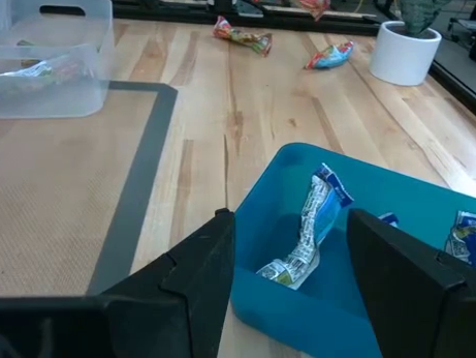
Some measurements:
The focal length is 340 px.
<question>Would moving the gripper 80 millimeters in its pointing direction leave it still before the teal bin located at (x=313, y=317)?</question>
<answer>Nope.</answer>
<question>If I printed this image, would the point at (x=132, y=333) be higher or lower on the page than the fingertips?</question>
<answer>Lower.</answer>
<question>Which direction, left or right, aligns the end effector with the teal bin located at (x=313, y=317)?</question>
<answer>Right.</answer>
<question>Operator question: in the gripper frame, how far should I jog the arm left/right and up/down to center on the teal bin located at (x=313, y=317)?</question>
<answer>14 millimeters to the right; 77 millimeters down.</answer>
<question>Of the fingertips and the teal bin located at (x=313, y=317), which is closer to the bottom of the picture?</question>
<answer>The teal bin located at (x=313, y=317).</answer>
